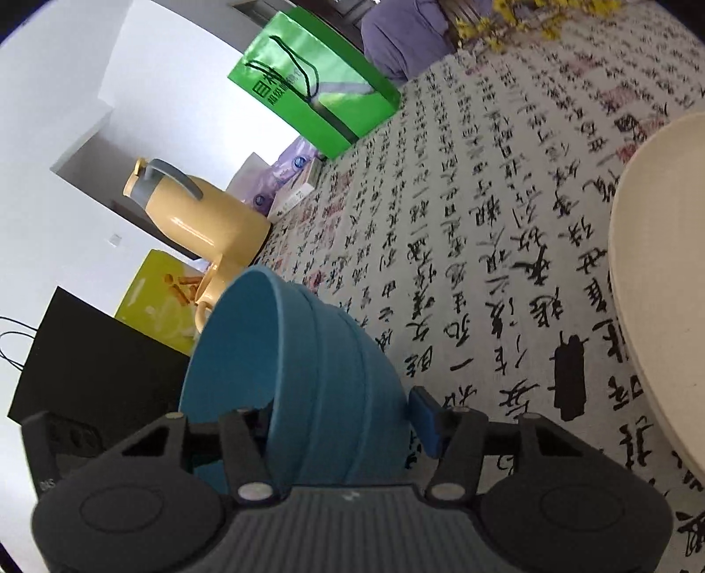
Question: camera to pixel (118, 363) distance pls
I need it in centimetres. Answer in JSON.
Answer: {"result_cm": 45.5}

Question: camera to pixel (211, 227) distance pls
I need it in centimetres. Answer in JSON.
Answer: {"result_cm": 56.1}

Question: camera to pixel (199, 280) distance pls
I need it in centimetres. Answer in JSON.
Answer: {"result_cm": 67.8}

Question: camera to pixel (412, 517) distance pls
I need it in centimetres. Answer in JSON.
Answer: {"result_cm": 4.9}

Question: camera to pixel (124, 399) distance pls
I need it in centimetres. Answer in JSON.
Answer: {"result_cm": 44.5}

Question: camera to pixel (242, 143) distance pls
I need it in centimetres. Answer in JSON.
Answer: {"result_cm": 272.3}

